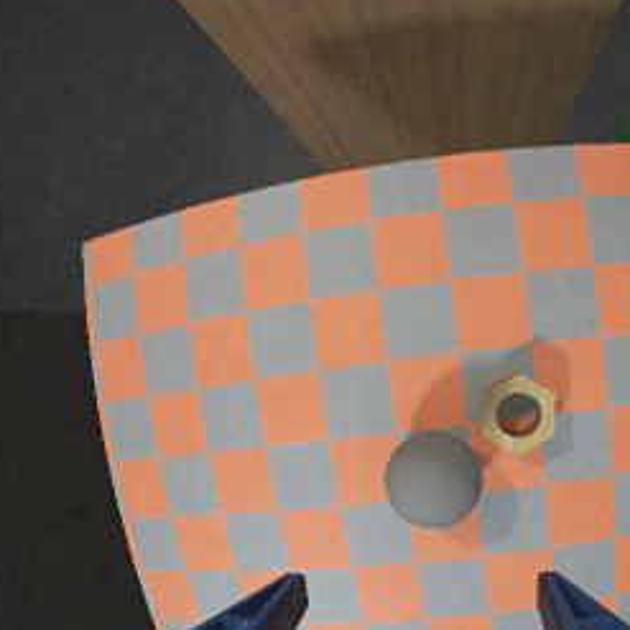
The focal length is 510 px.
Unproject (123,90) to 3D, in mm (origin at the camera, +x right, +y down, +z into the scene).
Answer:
(-653, -731, 1489)

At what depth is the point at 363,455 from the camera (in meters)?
0.29

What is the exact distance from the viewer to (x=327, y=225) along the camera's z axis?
0.30 metres

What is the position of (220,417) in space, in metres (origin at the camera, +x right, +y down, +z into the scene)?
(-0.061, 0.062, 0.314)

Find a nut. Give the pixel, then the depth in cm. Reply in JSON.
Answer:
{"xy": [529, 437], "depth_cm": 24.0}

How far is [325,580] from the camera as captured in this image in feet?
0.95

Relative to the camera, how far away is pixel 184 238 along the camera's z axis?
327mm

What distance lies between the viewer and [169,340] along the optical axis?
32.7 centimetres

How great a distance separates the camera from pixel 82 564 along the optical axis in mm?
593

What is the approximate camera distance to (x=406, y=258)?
284 millimetres

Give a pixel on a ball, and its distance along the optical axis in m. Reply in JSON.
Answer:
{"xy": [434, 480], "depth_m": 0.224}

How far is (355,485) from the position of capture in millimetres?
287
